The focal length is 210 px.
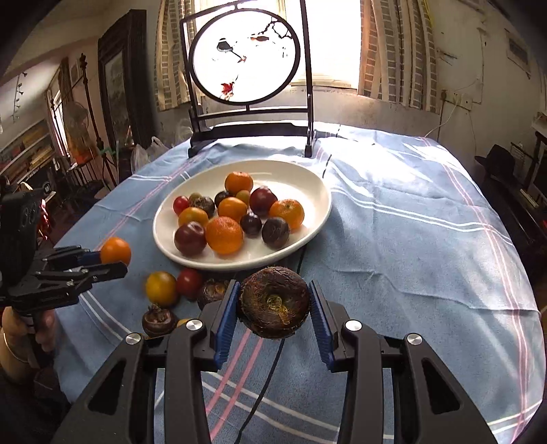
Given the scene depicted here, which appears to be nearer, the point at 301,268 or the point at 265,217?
the point at 301,268

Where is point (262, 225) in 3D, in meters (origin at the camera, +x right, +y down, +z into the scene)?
(-0.015, -0.009, 0.259)

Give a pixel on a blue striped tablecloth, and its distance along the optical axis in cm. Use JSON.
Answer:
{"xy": [410, 239], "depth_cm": 24.7}

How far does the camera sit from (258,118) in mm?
1069

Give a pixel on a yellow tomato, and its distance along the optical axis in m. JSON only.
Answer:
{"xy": [160, 288], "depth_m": 0.185}

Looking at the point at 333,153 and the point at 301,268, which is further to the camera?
the point at 333,153

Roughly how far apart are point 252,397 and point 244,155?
50.7 cm

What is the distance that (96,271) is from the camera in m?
0.148

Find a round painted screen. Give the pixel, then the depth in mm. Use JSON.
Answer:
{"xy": [244, 54], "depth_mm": 396}

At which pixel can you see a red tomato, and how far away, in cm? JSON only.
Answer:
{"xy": [189, 281], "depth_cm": 19.6}

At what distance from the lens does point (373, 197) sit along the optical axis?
326 millimetres

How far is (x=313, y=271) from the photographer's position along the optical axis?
0.715 feet

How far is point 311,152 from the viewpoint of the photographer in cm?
48.0

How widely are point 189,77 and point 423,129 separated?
45.76 inches

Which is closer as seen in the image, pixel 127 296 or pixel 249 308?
pixel 249 308

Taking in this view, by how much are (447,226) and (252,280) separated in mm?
318

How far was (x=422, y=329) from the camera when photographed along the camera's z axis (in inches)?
5.95

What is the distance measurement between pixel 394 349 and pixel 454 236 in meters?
0.286

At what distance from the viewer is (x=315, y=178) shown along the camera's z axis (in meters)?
0.318

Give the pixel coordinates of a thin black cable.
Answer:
[268, 379]

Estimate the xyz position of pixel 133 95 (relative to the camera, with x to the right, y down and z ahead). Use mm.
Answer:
(-1067, -1035, 1057)

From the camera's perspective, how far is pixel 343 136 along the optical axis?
56.9cm

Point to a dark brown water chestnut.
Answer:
[275, 302]
